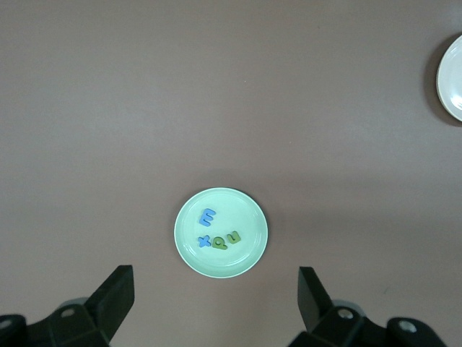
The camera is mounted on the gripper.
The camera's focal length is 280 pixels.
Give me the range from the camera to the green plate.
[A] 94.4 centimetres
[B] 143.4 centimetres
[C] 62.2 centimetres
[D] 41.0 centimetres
[C]

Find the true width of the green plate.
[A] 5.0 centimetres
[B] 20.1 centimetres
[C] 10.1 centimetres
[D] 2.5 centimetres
[B]

